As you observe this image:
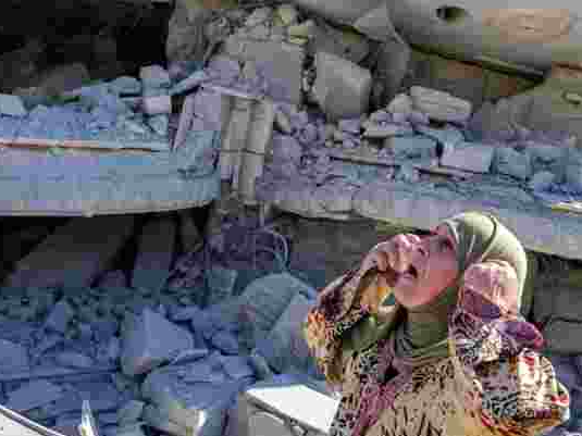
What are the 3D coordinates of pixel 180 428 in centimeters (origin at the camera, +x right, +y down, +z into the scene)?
(-72, 137, 584)

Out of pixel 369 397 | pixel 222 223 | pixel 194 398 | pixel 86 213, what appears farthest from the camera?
pixel 222 223

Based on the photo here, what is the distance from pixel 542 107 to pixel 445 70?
3.67 ft

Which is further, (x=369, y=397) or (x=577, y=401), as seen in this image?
(x=577, y=401)

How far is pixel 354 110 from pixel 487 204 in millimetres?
1694

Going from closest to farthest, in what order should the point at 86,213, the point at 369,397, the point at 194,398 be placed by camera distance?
the point at 369,397 → the point at 194,398 → the point at 86,213

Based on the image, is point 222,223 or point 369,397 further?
point 222,223

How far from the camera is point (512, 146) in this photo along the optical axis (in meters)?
8.96

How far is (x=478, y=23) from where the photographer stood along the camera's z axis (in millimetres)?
8753

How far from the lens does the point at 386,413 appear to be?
2419mm

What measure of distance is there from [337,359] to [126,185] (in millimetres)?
4870

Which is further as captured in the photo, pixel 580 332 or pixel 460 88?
pixel 460 88

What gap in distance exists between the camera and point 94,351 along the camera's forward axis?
275 inches

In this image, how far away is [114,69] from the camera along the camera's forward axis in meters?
10.6

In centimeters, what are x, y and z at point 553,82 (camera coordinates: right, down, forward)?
(273, -142, 955)

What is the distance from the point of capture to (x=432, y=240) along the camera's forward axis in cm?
235

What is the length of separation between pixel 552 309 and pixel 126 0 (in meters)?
5.25

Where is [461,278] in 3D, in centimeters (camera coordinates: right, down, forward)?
(43, 15, 228)

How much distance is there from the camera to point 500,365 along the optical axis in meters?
1.94

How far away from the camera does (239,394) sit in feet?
19.5

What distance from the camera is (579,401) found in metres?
7.89

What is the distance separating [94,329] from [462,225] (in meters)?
5.50

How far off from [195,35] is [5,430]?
496 cm
